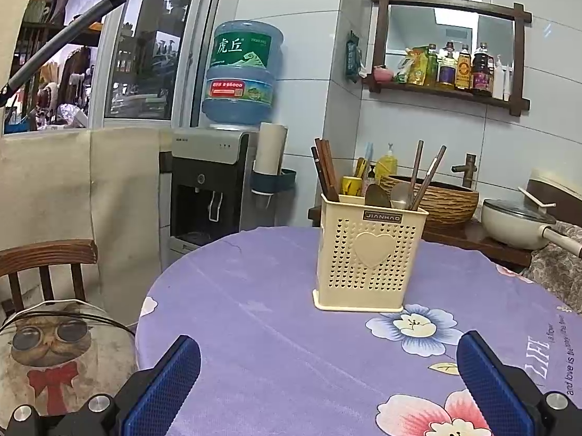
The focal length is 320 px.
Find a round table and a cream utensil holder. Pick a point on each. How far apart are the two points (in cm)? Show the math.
Round table: pixel (278, 363), depth ≈ 32.2 cm
Cream utensil holder: pixel (369, 258), depth ≈ 43.2 cm
Gap across the image ≈ 15.3 cm
Depth gap = 43.2 - 32.2 = 11.0 cm
Straight-line distance = sqrt(gap across the image^2 + depth gap^2) = sqrt(15.3^2 + 11.0^2) = 18.8 cm
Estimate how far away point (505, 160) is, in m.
1.257
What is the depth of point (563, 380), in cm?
30.3
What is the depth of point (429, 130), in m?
1.352
